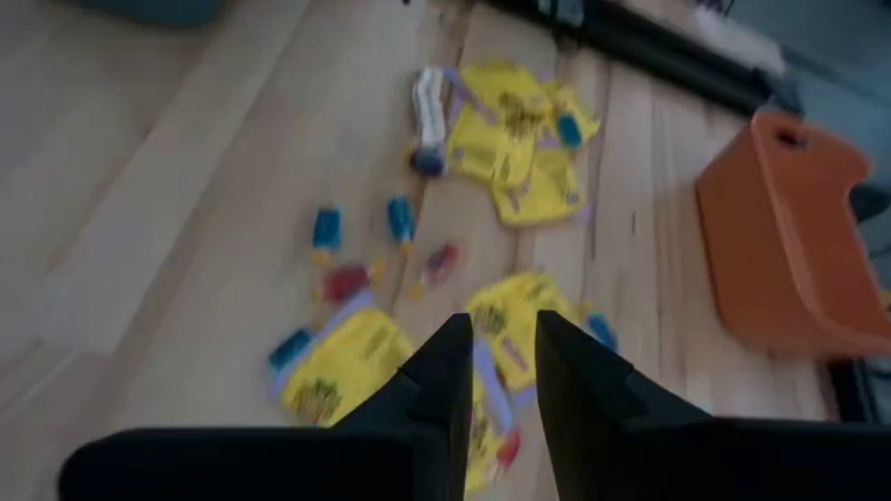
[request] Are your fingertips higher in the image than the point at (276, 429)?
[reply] Yes.
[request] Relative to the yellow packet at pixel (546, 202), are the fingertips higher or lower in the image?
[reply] Lower.
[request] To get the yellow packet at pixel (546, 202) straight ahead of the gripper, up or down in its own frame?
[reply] Down.
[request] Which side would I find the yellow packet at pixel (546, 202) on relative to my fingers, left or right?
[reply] Right.
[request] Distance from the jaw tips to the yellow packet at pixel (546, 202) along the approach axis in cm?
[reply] 25.8 cm.
